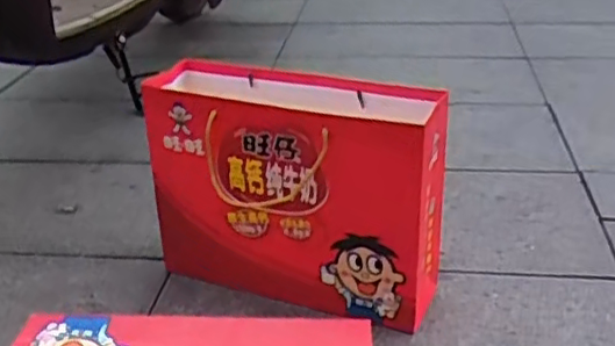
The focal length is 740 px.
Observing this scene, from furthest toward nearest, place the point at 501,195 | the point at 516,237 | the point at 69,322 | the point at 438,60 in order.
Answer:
the point at 438,60 → the point at 501,195 → the point at 516,237 → the point at 69,322

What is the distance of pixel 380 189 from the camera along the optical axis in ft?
2.656

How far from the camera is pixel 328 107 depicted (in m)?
0.888

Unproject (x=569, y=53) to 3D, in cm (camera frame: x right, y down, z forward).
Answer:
(60.7, -27.6, 171.3)

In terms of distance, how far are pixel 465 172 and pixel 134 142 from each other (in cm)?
56.1

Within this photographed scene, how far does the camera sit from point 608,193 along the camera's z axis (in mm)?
1146

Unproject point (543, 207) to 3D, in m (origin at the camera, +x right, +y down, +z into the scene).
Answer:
(0.354, 0.052, 1.105)

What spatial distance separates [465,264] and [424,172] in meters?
0.224

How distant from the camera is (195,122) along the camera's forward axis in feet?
2.771

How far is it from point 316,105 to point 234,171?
12.9 centimetres

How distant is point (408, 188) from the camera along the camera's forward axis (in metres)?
0.806

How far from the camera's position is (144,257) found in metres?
1.013

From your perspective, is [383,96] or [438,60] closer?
[383,96]

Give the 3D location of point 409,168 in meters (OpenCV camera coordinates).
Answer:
(0.110, -0.004, 0.790)

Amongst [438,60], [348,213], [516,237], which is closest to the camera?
[348,213]

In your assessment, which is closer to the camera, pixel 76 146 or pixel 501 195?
pixel 501 195

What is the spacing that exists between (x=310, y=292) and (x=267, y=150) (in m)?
0.192

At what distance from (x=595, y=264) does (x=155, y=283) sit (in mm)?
577

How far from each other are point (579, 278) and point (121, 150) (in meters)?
0.763

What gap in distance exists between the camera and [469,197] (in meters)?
1.156

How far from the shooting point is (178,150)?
0.876 m

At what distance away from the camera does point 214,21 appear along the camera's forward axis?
1.877 metres

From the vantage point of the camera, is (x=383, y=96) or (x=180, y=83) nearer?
(x=383, y=96)
